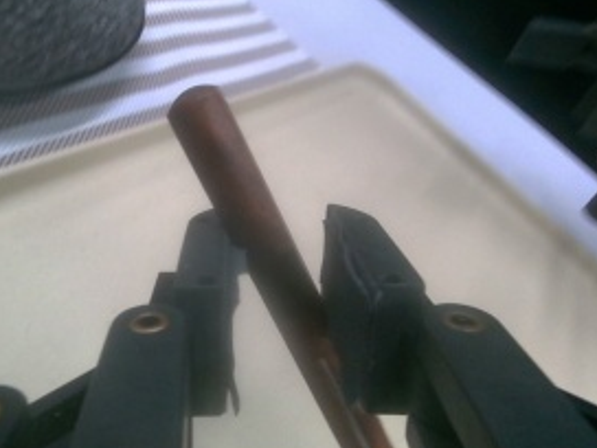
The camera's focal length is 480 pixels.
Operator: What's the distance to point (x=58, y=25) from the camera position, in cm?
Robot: 21.2
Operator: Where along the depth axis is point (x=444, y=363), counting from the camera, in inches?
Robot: 2.6
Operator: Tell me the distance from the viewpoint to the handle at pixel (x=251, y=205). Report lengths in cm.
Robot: 8.6
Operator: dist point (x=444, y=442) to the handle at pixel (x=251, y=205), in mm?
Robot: 48
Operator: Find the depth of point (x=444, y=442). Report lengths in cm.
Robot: 7.2
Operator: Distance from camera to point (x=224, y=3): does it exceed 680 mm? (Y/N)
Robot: N
